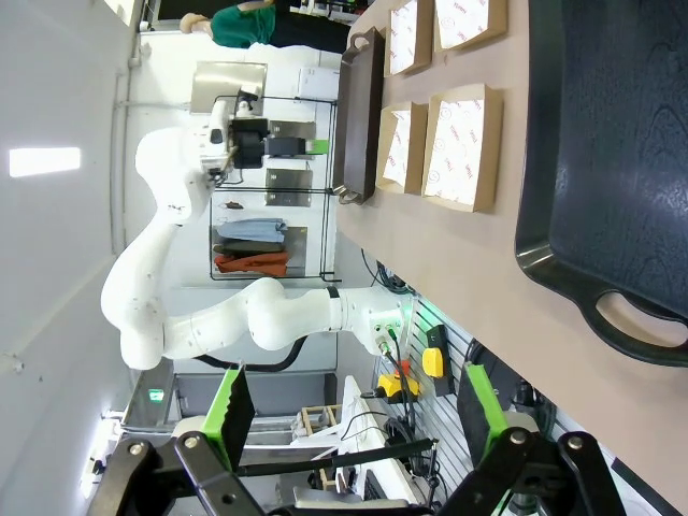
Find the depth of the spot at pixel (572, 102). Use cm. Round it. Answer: 28 centimeters
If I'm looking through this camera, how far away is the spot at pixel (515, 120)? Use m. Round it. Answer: 0.36 meters
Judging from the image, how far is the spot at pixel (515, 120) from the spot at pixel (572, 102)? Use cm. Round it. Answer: 9 centimeters
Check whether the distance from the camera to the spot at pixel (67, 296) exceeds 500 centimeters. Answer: nope
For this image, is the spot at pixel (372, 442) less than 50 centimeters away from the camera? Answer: nope
